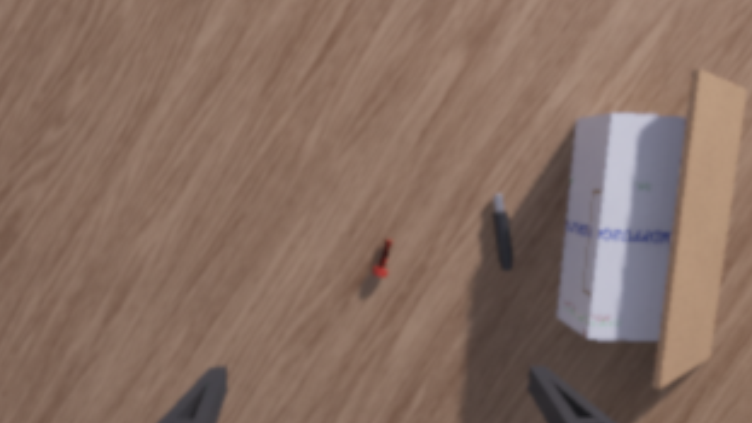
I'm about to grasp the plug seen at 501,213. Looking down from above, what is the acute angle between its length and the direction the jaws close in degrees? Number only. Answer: 80
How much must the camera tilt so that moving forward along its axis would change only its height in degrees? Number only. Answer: 6
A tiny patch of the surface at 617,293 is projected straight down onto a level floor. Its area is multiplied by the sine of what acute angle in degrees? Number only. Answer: 90
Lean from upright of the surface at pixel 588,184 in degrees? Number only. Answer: 0
